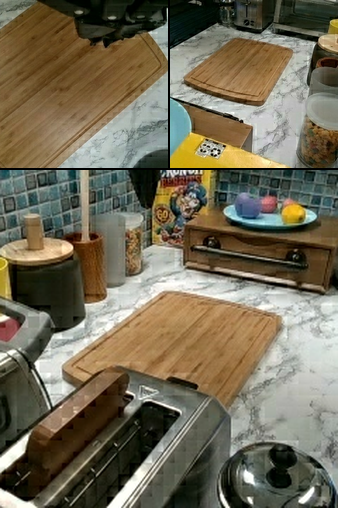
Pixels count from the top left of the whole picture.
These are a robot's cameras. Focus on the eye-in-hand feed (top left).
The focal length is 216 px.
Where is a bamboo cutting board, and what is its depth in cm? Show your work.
Pixel: (51, 94)
Endpoints: (8, 23), (94, 135)
Size in pixels = sqrt((94 - 8)^2 + (135 - 23)^2) = 141 px
Actual size: about 29.7 cm
Depth = focal length * actual size / size in pixels = 216 * 29.7 / 141 = 45.5 cm
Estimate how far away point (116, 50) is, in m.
0.45
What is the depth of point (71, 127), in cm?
42.3
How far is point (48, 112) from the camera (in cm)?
42.9
